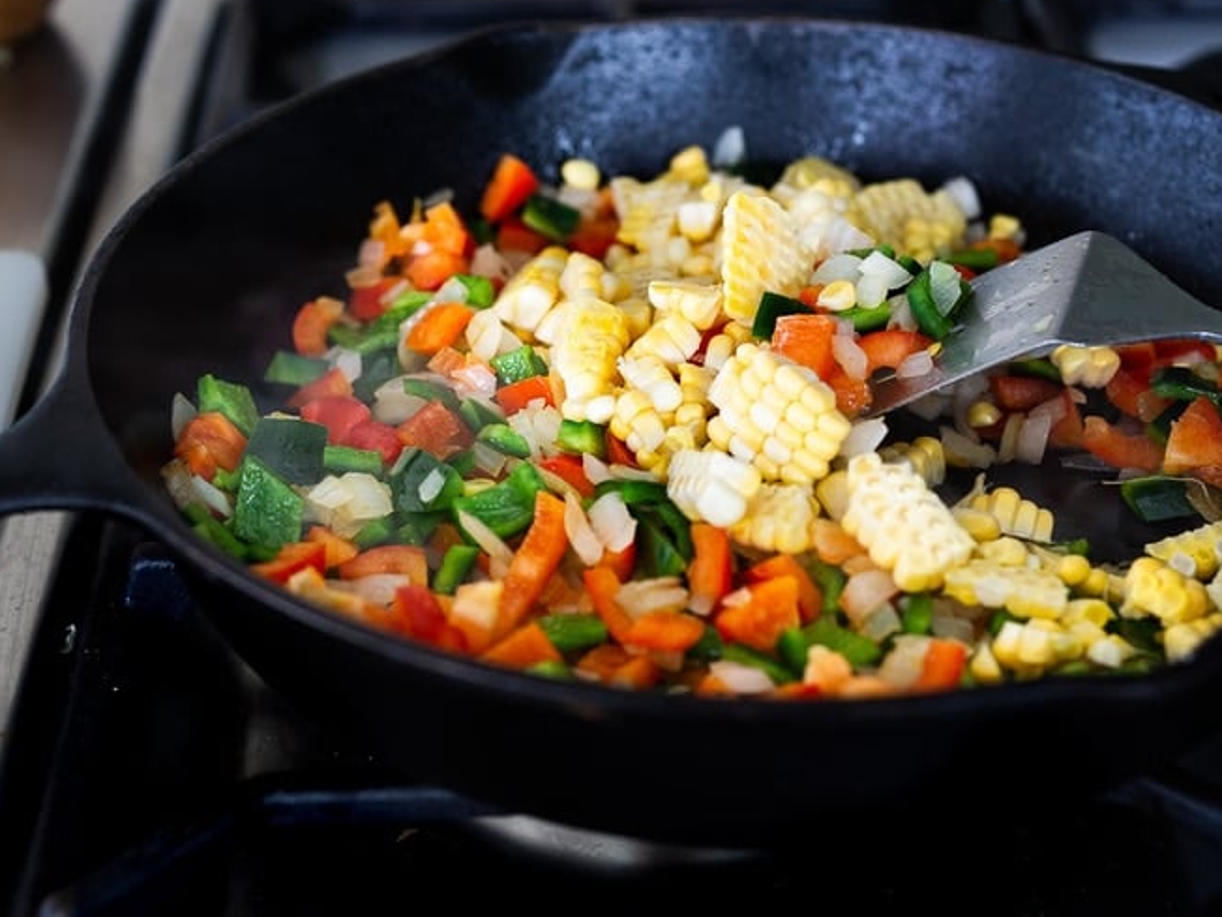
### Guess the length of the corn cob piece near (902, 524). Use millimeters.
about 31 mm

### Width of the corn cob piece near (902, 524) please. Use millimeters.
about 19 mm

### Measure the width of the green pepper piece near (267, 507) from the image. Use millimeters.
about 15 mm

